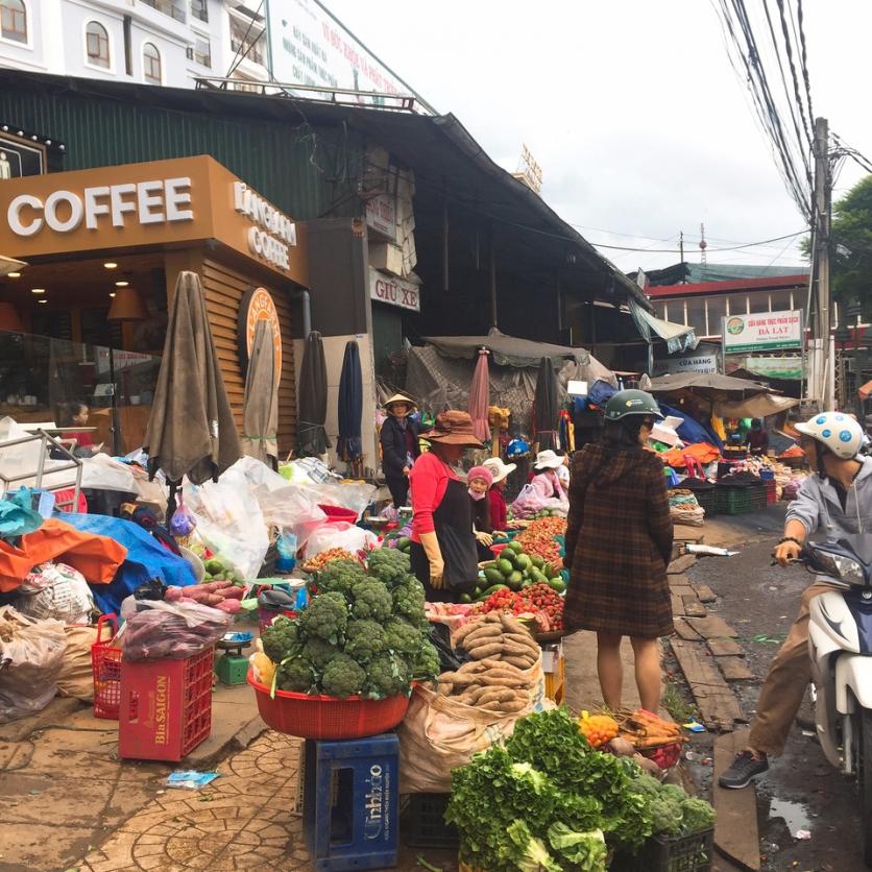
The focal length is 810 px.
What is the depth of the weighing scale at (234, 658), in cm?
555.9
